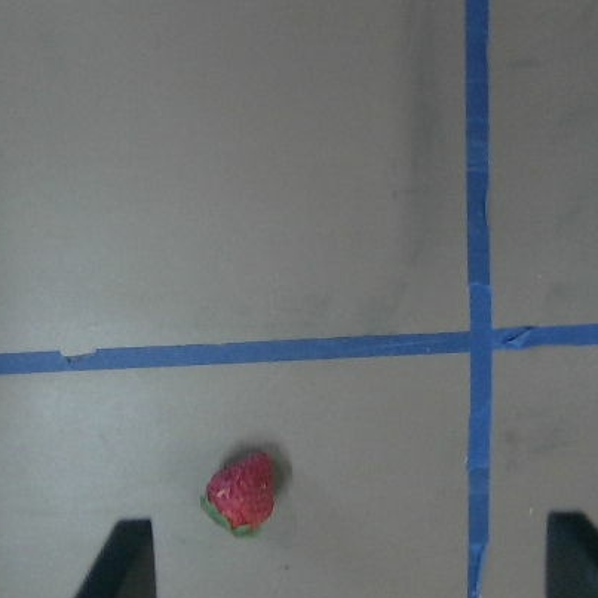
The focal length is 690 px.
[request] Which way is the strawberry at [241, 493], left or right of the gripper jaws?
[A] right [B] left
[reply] B
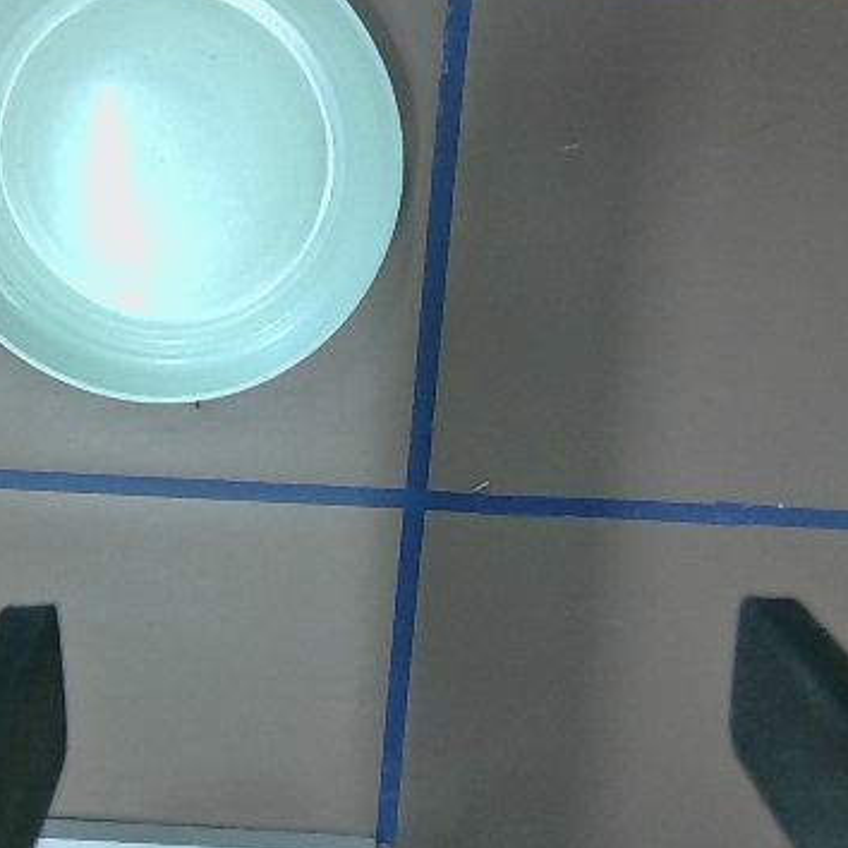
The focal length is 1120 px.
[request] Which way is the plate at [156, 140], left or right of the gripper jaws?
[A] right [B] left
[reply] B
